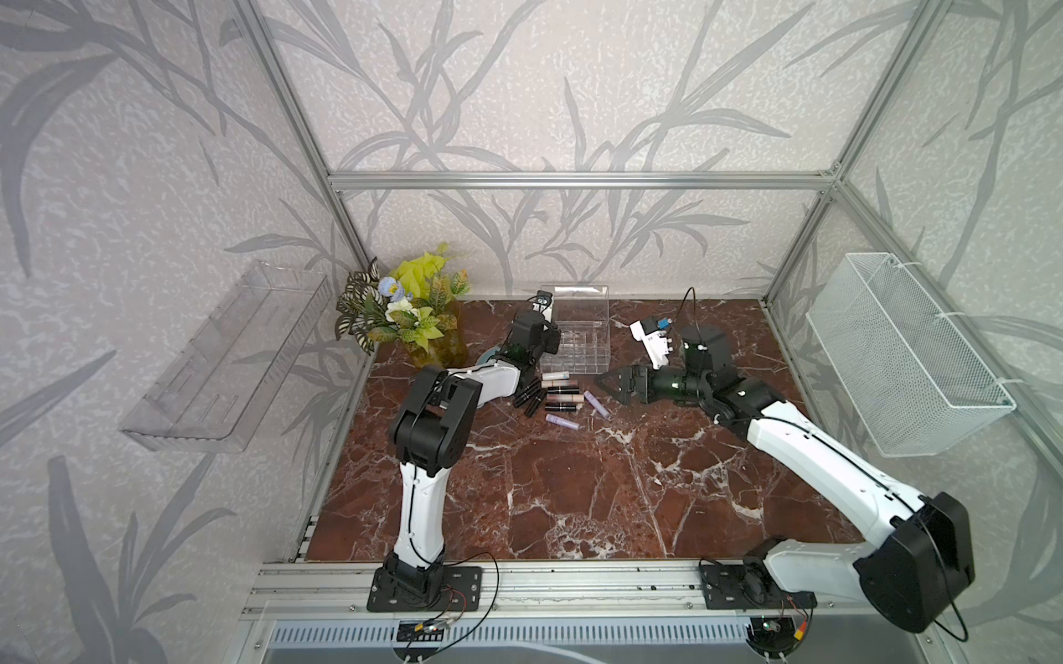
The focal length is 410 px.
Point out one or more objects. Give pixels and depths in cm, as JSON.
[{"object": "artificial plant in vase", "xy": [412, 307], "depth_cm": 89.2}]
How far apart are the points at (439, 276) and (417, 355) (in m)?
0.204
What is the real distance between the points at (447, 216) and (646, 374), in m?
0.695
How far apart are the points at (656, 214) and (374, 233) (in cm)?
75.4
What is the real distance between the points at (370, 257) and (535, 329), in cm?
62.0
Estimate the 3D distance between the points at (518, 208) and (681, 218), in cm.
42.8
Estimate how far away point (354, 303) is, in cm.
88.2
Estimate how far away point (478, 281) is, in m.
1.226
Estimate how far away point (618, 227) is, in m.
1.096
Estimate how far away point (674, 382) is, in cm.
65.3
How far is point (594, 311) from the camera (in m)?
1.204
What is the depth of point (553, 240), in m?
1.126
